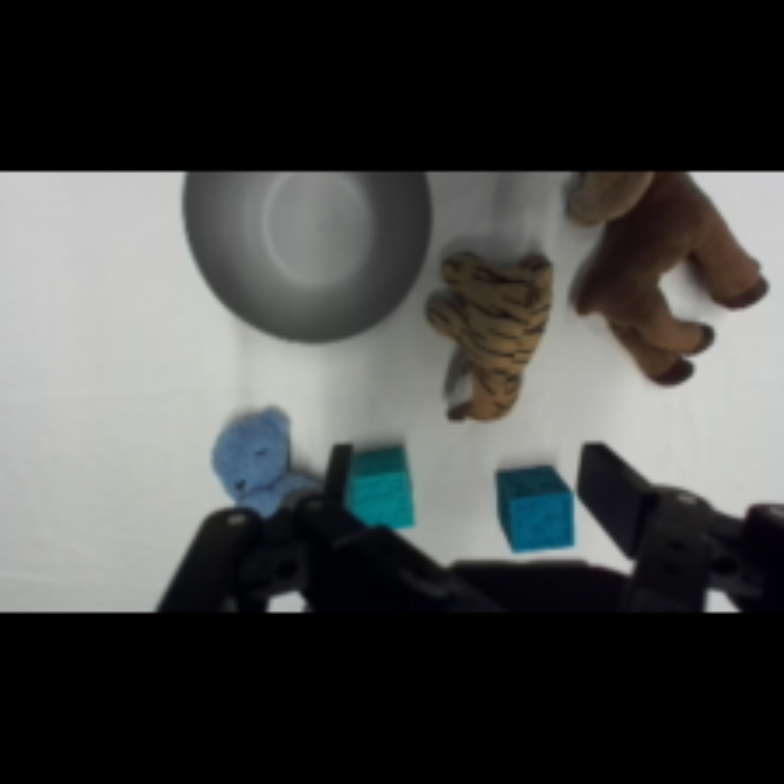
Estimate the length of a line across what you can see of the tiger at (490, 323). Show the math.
Actual size ≈ 12.0 cm
Opposite edges: (490, 267), (490, 421)
Size in pixels = 421 − 267 = 154 px
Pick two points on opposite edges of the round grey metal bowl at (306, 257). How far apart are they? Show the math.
Actual size ≈ 16.7 cm
Opposite edges: (197, 257), (425, 257)
Size in pixels = 425 − 197 = 228 px
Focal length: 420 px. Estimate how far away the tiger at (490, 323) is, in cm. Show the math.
Depth = focal length × actual size / size in pixels = 420 × 12.0 / 154 = 32.7 cm
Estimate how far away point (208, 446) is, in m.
0.415
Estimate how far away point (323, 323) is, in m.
0.342
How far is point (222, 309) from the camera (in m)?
0.376
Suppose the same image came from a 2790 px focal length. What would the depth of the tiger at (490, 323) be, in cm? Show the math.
Depth = focal length × actual size / size in pixels = 2790 × 12.0 / 154 = 217.4 cm
